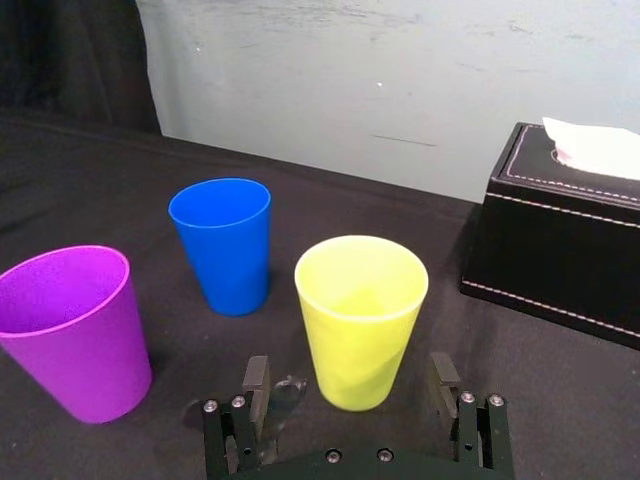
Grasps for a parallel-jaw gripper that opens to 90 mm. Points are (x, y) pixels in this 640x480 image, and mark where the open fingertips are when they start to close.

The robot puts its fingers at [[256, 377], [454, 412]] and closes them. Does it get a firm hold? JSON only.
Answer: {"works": false, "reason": "slips"}

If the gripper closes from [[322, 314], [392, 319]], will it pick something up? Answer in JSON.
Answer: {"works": false, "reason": "too_narrow"}

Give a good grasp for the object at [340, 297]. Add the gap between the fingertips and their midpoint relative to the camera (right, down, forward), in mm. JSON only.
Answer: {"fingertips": [[277, 309], [440, 324]], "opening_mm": 85, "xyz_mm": [18, 37, 206]}

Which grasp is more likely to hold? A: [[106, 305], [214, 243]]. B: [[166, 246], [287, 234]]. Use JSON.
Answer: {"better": "B", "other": "blocked"}

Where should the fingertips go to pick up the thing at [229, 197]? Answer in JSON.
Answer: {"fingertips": [[161, 249], [289, 229]]}

